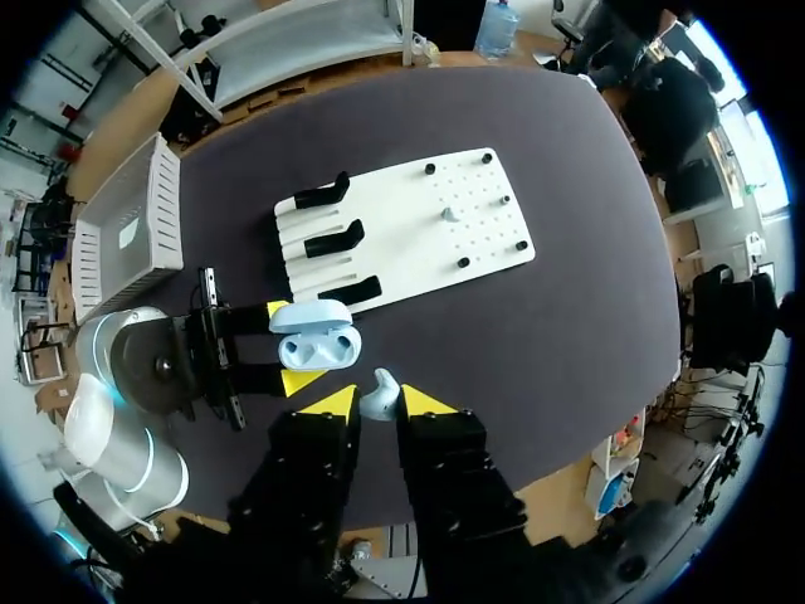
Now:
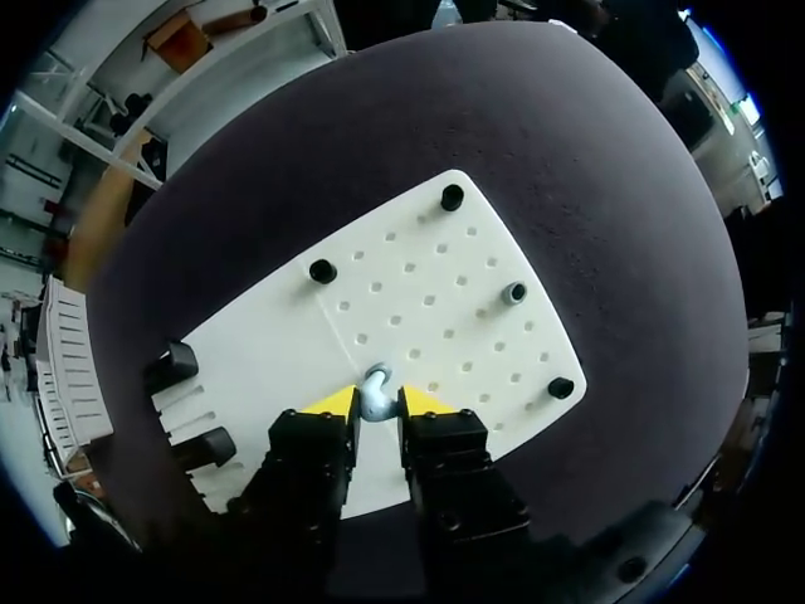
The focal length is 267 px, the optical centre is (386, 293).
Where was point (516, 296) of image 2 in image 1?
[505, 200]
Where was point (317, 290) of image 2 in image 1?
[424, 176]
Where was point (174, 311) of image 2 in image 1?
[316, 170]
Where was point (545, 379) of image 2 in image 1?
[515, 241]
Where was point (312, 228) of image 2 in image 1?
[421, 151]
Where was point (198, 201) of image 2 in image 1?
[344, 117]
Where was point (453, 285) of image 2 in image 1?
[481, 190]
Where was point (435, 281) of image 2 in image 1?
[474, 186]
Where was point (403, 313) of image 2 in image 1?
[459, 194]
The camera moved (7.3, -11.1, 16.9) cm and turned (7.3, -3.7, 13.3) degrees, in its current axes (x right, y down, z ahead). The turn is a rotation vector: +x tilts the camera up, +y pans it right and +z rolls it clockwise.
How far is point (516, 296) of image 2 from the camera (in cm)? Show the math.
Same point in image 1: (505, 200)
Lens distortion: too large to triangulate
Estimated depth ≈ 12.4 cm
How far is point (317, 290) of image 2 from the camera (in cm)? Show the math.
Same point in image 1: (424, 176)
Lens distortion: too large to triangulate
Estimated depth ≈ 14.5 cm
